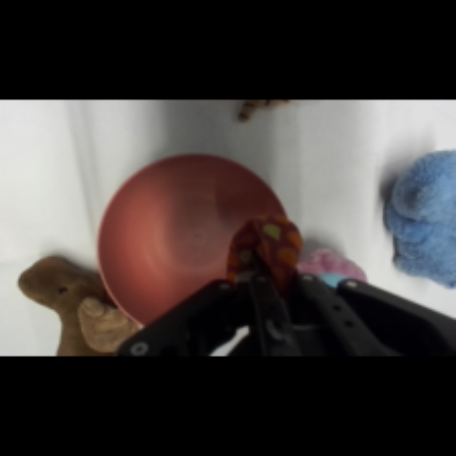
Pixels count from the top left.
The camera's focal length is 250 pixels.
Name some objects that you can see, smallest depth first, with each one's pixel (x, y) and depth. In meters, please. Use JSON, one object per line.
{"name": "blue plush toy", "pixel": [420, 214], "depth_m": 0.234}
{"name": "brown plush toy", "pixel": [90, 326], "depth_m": 0.235}
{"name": "pink plush toy", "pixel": [332, 267], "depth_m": 0.246}
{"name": "red bowl", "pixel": [167, 233], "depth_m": 0.271}

